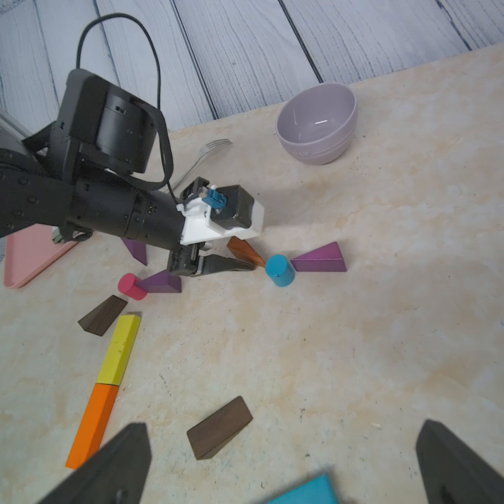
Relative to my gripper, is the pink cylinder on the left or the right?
left
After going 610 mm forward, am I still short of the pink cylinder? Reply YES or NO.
NO
